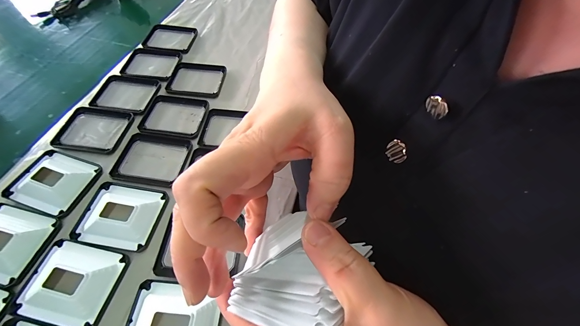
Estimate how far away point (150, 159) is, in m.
0.314
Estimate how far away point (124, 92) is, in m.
0.367
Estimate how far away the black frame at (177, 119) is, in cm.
35.7
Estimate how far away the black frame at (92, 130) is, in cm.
33.5
